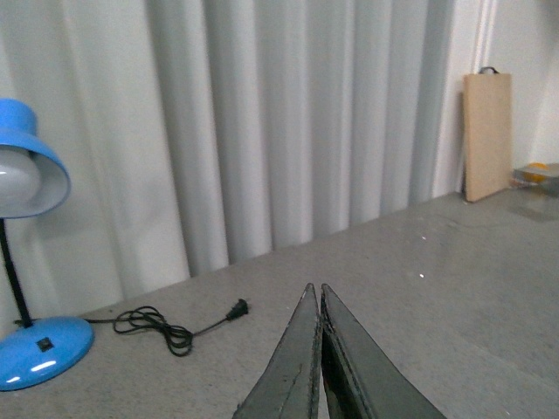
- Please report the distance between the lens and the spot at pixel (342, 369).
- 2.9 inches from the camera.
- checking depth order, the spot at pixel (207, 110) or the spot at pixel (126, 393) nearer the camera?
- Going with the spot at pixel (126, 393).
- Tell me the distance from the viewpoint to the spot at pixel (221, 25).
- Depth: 24.1 inches.
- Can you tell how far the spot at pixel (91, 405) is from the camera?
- Around 16.6 inches.
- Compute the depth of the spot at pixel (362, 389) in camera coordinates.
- The camera is 2.5 inches from the spot at pixel (362, 389).
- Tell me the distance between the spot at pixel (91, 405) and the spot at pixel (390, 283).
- ~20.6 inches
